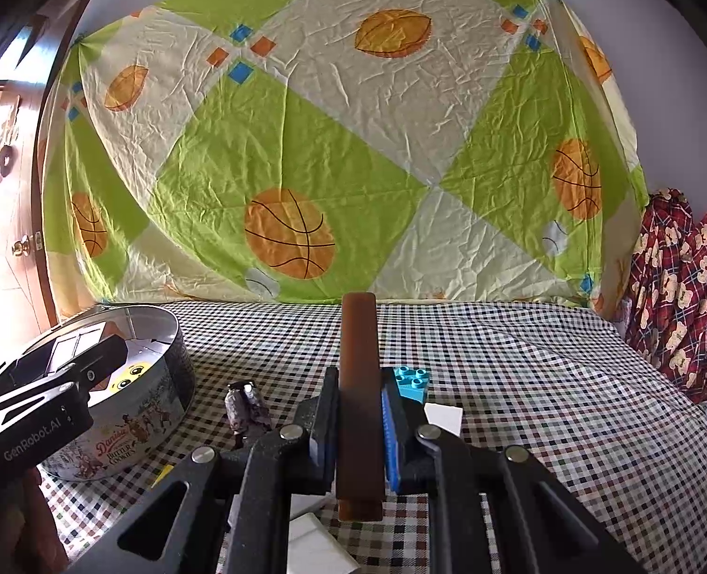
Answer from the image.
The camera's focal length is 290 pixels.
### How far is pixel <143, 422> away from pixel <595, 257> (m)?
0.724 metres.

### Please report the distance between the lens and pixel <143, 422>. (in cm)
17.2 centimetres.

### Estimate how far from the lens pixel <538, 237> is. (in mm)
450 millimetres.

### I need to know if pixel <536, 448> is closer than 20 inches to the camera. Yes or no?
Yes.

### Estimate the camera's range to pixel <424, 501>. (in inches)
6.0 inches.

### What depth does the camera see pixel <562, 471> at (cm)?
14.9 centimetres.

